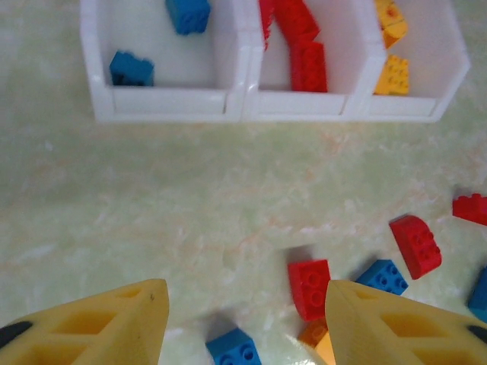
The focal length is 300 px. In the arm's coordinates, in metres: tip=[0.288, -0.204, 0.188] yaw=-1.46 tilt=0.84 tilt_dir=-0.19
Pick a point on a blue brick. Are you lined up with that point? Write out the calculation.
Blue brick: pixel (234, 350)
Where the gripper would land if lowered vertically: (184, 270)
Gap right in the image ≈ 0.036 m
Gap up in the image ≈ -0.056 m
Image right, in the arm's axes = (cos(yaw), sin(yaw)) = (cos(-1.46), sin(-1.46)) = (0.111, -0.994)
Image up, in the arm's axes = (-sin(yaw), cos(yaw)) = (0.994, 0.111)
Move = gap right × image right + gap up × image up = 0.036 × (0.111, -0.994) + (-0.056) × (0.994, 0.111) = (-0.052, -0.042) m
New position = tip + move = (0.288, -0.204) + (-0.052, -0.042) = (0.236, -0.246) m
Length of the move = √((-0.052)² + (-0.042)²) = 0.067 m
Lined up (within 0.02 m)? 0.067 ≥ 0.02, so no
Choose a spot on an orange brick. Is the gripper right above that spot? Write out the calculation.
Orange brick: pixel (312, 333)
Where the gripper would land if lowered vertically: (184, 270)
Gap right in the image ≈ 0.114 m
Gap up in the image ≈ -0.053 m
Image right, in the arm's axes = (cos(yaw), sin(yaw)) = (cos(-1.46), sin(-1.46)) = (0.111, -0.994)
Image up, in the arm's axes = (-sin(yaw), cos(yaw)) = (0.994, 0.111)
Move = gap right × image right + gap up × image up = 0.114 × (0.111, -0.994) + (-0.053) × (0.994, 0.111) = (-0.040, -0.119) m
New position = tip + move = (0.288, -0.204) + (-0.040, -0.119) = (0.248, -0.323) m
Length of the move = √((-0.040)² + (-0.119)²) = 0.126 m
Lined up (within 0.02 m)? 0.126 ≥ 0.02, so no
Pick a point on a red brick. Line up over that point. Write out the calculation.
Red brick: pixel (310, 287)
Where the gripper would land if lowered vertically: (184, 270)
Gap right in the image ≈ 0.107 m
Gap up in the image ≈ -0.014 m
Image right, in the arm's axes = (cos(yaw), sin(yaw)) = (cos(-1.46), sin(-1.46)) = (0.111, -0.994)
Image up, in the arm's axes = (-sin(yaw), cos(yaw)) = (0.994, 0.111)
Move = gap right × image right + gap up × image up = 0.107 × (0.111, -0.994) + (-0.014) × (0.994, 0.111) = (-0.002, -0.108) m
New position = tip + move = (0.288, -0.204) + (-0.002, -0.108) = (0.286, -0.312) m
Length of the move = √((-0.002)² + (-0.108)²) = 0.108 m
Lined up to begin with (within 0.02 m)? 0.108 ≥ 0.02, so no
